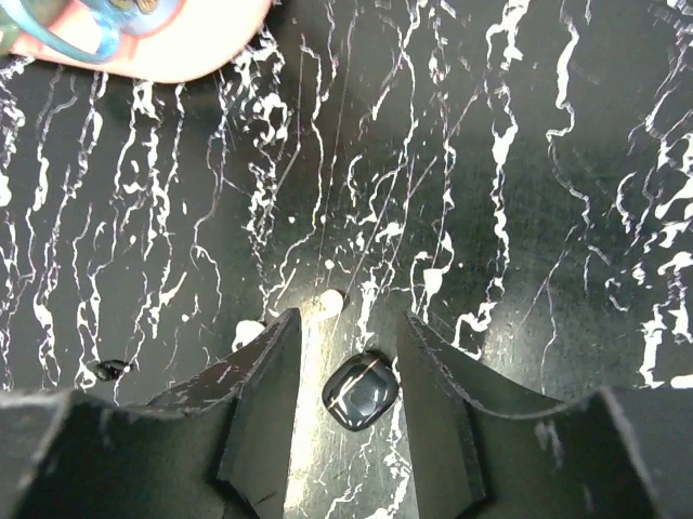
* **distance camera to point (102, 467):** 3.9 cm.
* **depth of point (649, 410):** 3.2 cm.
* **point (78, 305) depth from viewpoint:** 39.2 cm.
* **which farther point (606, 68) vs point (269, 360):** Point (606, 68).
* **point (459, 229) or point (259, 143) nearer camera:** Point (459, 229).
